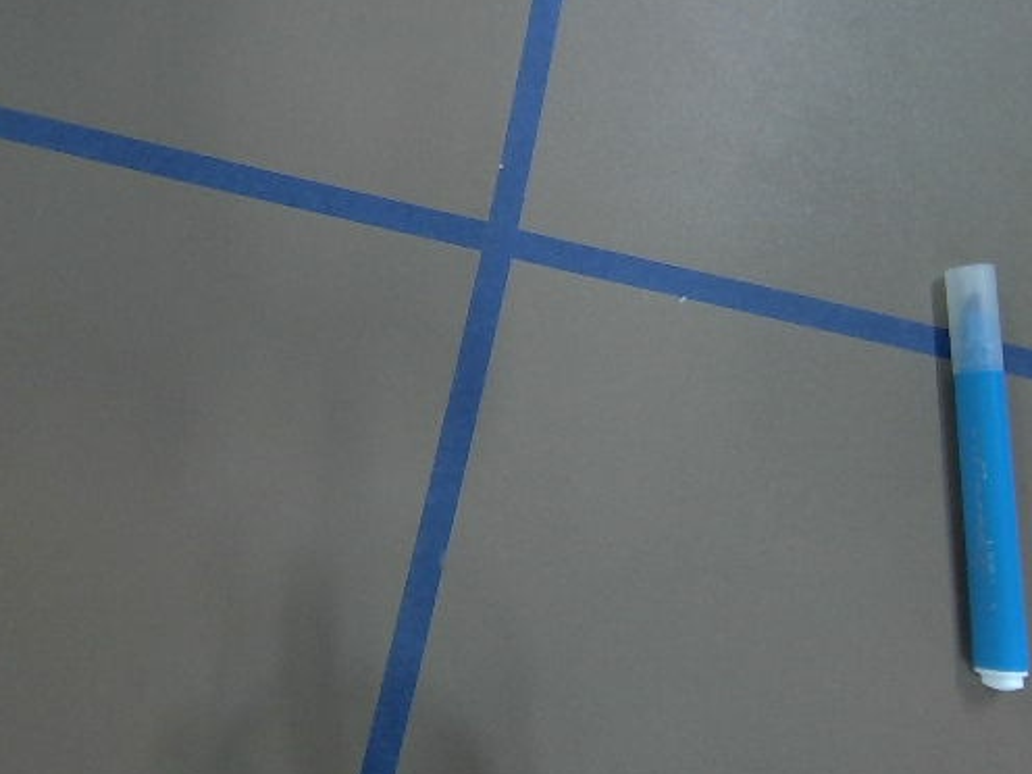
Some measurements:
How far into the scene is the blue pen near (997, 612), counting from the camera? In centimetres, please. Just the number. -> 29.5
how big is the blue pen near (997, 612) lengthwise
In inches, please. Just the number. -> 5.2
